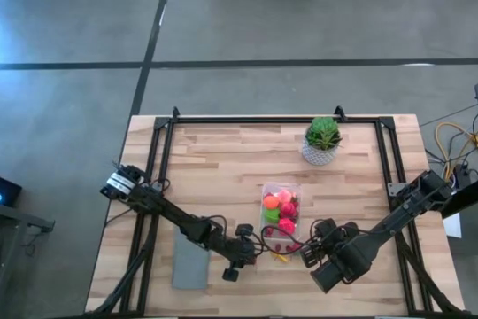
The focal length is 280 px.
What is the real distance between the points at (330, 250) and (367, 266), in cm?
13.5
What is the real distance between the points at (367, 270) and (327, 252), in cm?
15.2
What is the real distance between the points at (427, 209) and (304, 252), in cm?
32.9
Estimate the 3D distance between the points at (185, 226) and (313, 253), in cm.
36.0
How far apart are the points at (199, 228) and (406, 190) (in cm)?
65.1
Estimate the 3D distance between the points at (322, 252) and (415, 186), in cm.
31.3
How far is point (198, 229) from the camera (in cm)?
79.6
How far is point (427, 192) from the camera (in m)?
0.671
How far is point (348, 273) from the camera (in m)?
0.657
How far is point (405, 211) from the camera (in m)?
0.622
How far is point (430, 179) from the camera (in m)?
0.664
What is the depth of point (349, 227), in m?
0.810
